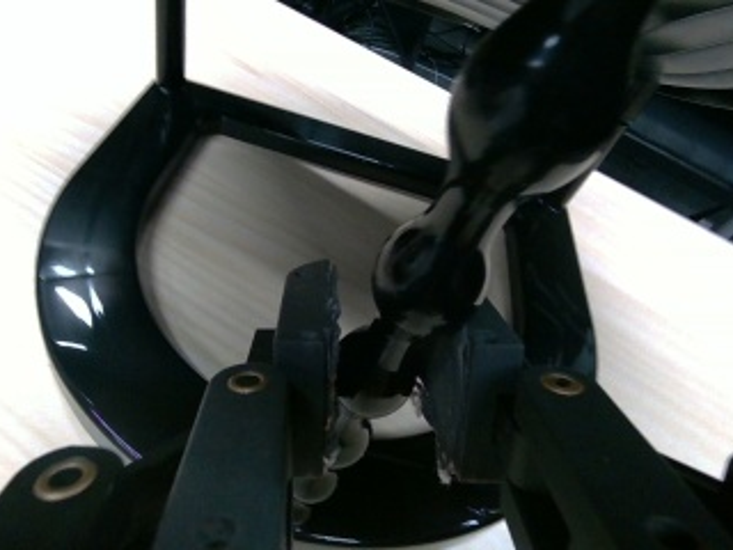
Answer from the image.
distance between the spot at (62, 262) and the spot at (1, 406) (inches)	2.4
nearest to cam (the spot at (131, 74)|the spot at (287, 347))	spot at (287, 347)
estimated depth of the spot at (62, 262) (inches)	7.8
